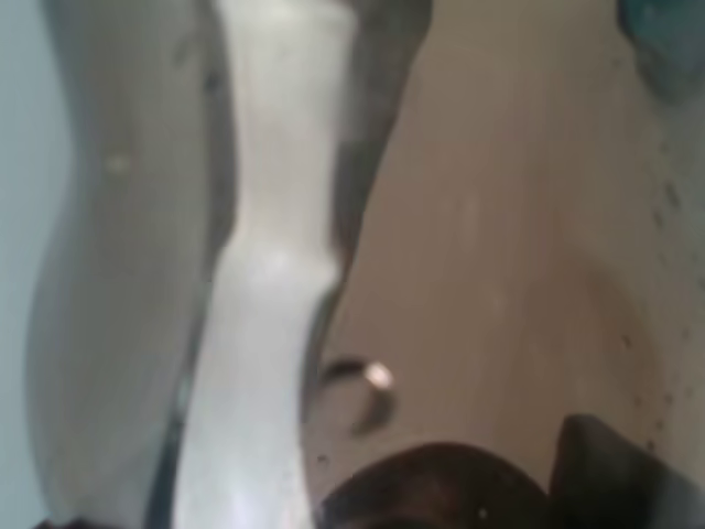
**Find the depth of the spot at pixel (158, 85).**
Depth: 0.233 meters.

**Can you tell how far the spot at pixel (145, 72) is from the camera?**
0.233 meters from the camera.

**How distant is the spot at pixel (145, 72) from the spot at pixel (158, 85)?**
It comes to 0.006 meters.

